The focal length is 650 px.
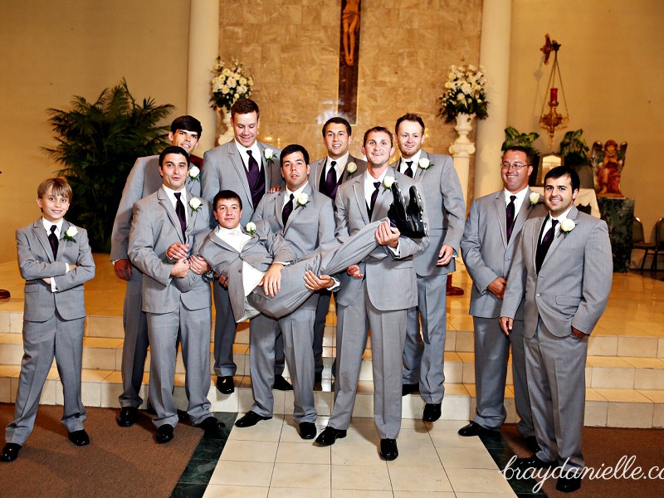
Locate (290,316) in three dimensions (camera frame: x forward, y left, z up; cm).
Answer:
(397, 25, -42)

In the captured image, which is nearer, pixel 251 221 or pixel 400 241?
pixel 400 241

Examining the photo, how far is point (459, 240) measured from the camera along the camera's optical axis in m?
4.07

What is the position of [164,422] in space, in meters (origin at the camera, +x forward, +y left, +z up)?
(3.90, 1.01, -1.05)

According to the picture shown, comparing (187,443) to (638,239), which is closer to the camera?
(187,443)

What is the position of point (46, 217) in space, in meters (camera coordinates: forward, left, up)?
(3.74, 1.65, 0.18)

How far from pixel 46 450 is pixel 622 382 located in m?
3.95

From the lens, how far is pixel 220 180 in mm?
4351

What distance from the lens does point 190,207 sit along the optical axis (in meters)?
3.99

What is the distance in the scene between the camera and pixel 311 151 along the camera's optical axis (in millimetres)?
9842

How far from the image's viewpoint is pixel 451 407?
14.6 feet

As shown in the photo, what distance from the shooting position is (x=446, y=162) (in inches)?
166

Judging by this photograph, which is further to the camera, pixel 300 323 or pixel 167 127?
pixel 167 127

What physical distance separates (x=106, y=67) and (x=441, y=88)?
5.33 meters

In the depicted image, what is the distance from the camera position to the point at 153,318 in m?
3.86

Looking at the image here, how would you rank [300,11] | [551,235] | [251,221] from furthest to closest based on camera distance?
[300,11] → [251,221] → [551,235]

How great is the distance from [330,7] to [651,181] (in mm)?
6018

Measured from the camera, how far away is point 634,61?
35.2ft

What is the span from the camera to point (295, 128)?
979 cm

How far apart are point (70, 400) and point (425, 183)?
2.53m

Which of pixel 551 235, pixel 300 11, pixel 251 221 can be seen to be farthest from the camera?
pixel 300 11

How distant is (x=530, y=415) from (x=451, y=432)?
20.8 inches

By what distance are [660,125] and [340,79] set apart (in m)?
5.45
